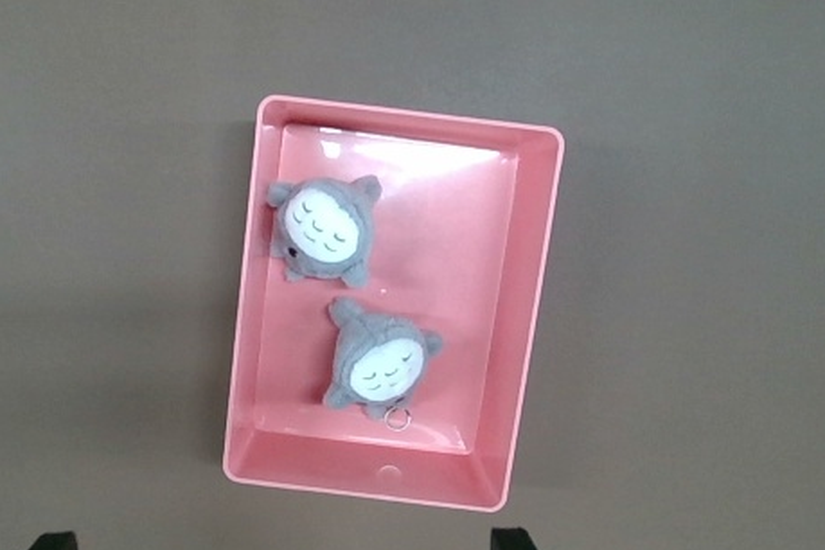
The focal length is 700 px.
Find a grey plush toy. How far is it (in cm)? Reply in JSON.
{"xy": [324, 223], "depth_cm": 58.0}
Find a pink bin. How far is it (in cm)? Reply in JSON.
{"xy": [464, 209], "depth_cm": 64.7}
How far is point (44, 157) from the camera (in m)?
0.651
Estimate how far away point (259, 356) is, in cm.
67.5
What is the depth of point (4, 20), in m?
0.634
